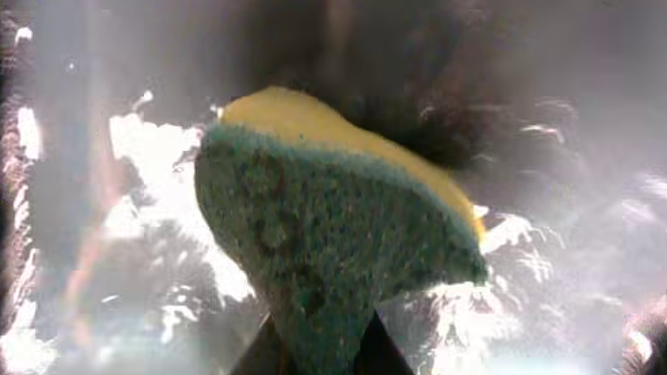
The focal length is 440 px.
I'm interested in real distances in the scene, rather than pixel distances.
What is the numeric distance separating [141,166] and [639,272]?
4.68 inches

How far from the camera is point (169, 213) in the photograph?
0.106m

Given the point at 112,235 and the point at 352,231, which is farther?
the point at 112,235

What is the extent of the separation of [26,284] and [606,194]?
0.147 m

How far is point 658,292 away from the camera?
10.8 centimetres

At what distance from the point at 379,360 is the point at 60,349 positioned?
109 millimetres

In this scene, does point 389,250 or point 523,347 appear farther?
point 523,347

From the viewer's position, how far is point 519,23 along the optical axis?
8.3 centimetres

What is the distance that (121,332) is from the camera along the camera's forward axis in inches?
4.91

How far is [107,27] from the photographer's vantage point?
0.284 feet

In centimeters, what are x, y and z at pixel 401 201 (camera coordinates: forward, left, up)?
(7.5, -1.1, -0.2)

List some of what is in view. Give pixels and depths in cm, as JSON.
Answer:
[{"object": "sponge", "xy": [318, 209], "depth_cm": 7.3}]

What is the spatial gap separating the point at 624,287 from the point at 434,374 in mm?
53

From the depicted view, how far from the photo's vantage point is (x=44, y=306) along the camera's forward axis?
0.122m

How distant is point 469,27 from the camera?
8.3 centimetres

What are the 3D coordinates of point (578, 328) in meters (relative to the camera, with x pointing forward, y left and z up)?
(0.114, -0.062, -0.035)

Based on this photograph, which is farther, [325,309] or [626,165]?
[626,165]

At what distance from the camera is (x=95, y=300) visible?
0.120 meters
